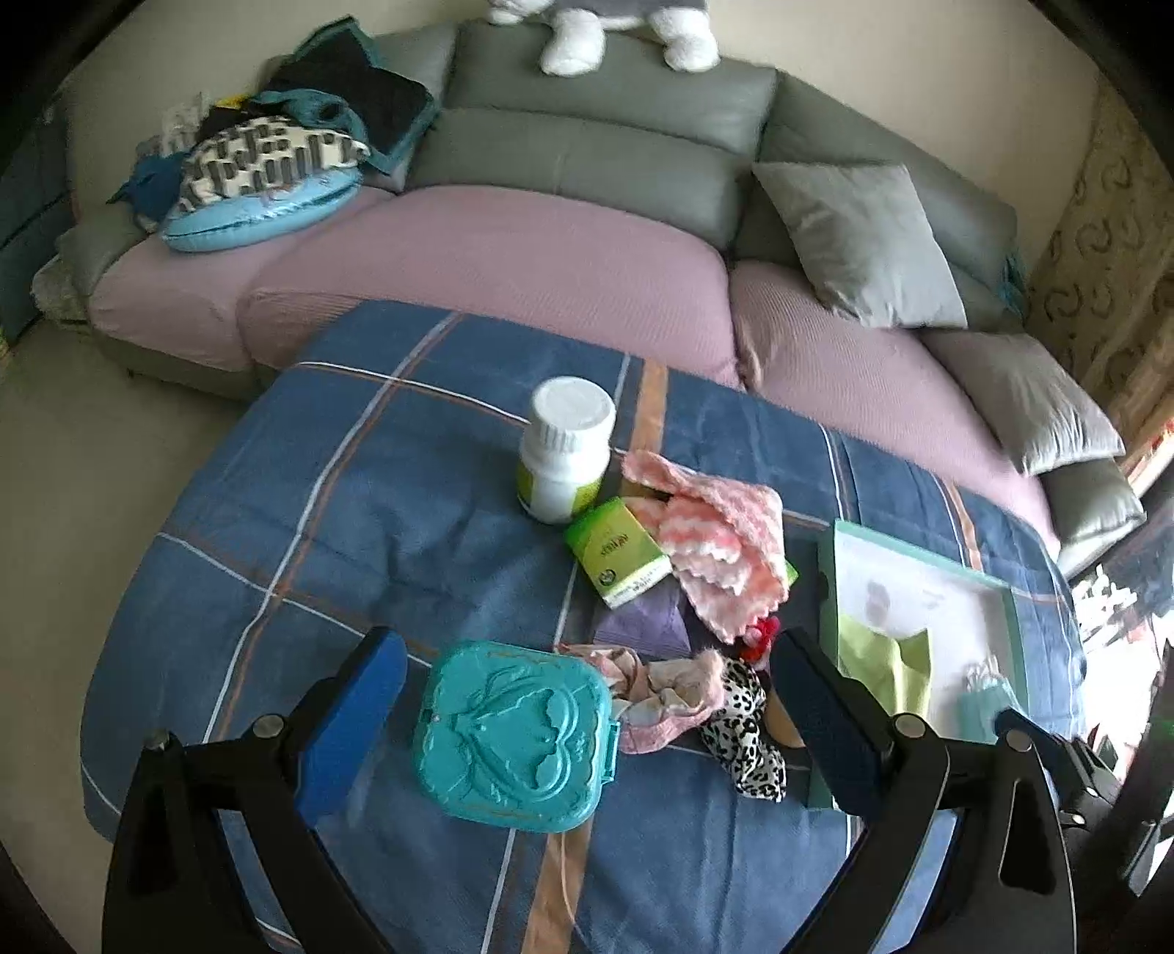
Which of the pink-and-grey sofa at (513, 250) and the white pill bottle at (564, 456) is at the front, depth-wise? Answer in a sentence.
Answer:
Comparing how far the pink-and-grey sofa at (513, 250) and the white pill bottle at (564, 456) are from the camera, the nearer is the white pill bottle.
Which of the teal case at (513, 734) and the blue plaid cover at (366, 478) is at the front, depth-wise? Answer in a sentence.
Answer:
Comparing how far the teal case at (513, 734) and the blue plaid cover at (366, 478) are from the camera, the nearer is the teal case.
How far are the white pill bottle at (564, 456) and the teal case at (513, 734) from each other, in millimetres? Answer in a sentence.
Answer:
The white pill bottle at (564, 456) and the teal case at (513, 734) sit about 161 mm from each other.
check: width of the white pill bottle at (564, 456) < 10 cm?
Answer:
yes
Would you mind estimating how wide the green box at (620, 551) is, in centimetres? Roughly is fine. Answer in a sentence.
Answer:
The green box at (620, 551) measures 5 cm across.
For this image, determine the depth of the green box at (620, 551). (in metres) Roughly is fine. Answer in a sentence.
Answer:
The estimated depth of the green box at (620, 551) from the camera is 0.28 m.
